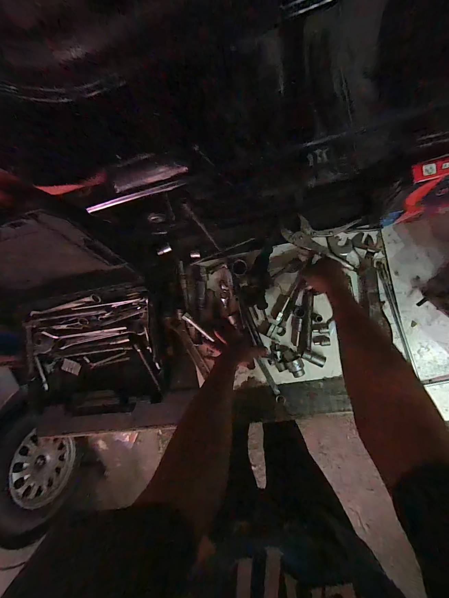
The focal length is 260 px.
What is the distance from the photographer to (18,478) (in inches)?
47.52

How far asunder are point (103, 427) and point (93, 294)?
0.386 m

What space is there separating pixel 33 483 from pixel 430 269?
6.066 feet

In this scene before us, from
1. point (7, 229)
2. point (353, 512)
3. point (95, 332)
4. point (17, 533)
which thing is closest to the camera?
point (7, 229)

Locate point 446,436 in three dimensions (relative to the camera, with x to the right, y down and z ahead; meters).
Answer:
(0.229, 0.142, 0.266)

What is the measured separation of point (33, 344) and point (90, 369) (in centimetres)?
18.7

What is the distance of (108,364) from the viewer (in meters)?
0.740

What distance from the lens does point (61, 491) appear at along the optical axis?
4.676 feet

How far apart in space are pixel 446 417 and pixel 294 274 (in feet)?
1.560

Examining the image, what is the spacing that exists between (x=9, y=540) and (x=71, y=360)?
1.126 meters

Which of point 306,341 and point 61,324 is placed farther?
point 61,324

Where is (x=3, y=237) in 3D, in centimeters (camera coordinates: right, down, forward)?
(-43.2, -12.0, 50.4)

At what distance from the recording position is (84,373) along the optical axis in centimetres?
75.2

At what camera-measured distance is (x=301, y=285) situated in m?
0.654

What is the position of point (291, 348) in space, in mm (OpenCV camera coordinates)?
(169, 125, 655)

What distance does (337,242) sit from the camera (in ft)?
2.130

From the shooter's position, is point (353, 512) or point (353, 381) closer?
point (353, 381)

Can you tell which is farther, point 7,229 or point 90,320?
point 90,320

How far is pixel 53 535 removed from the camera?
1349 mm

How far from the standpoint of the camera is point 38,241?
58.5cm

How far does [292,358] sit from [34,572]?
1647 millimetres

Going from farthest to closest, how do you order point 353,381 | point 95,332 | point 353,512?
point 95,332 → point 353,512 → point 353,381

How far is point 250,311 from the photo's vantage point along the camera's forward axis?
0.669m
